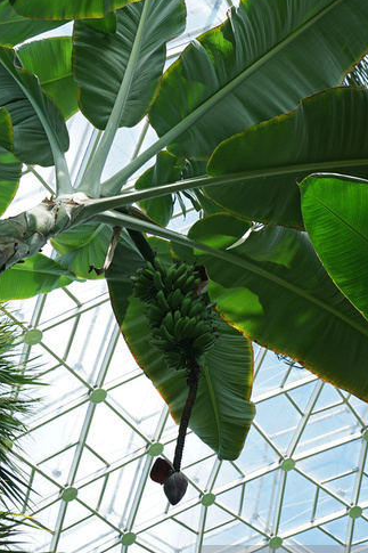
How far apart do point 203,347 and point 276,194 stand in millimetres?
1104

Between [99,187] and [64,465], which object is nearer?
[99,187]

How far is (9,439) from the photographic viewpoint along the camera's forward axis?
7176mm

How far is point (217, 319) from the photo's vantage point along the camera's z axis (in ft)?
16.9

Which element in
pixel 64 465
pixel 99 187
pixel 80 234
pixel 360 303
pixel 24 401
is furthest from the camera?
pixel 64 465

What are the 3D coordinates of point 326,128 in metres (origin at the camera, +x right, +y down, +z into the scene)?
(0.85, -0.89, 3.95)

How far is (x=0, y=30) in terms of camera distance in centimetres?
397

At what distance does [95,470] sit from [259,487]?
15.8 feet

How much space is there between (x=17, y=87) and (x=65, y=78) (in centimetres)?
113

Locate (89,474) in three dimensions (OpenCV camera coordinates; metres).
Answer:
(-2.24, 4.71, 15.39)

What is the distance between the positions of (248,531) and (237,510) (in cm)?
92

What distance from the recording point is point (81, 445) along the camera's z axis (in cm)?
1492

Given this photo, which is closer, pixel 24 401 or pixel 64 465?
pixel 24 401

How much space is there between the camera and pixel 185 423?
3471 mm

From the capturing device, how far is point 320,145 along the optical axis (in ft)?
13.2

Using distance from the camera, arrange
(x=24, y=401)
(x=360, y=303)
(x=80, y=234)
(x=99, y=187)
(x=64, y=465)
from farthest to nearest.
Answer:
(x=64, y=465) → (x=24, y=401) → (x=80, y=234) → (x=99, y=187) → (x=360, y=303)

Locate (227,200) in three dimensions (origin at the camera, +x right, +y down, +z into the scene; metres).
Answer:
(0.28, -0.49, 4.25)

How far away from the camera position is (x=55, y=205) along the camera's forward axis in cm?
361

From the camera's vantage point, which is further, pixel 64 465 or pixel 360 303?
pixel 64 465

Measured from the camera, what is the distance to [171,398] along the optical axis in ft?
17.9

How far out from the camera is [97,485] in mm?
15622

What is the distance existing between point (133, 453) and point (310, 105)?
1317cm

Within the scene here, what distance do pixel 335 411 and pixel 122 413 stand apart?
6203 mm
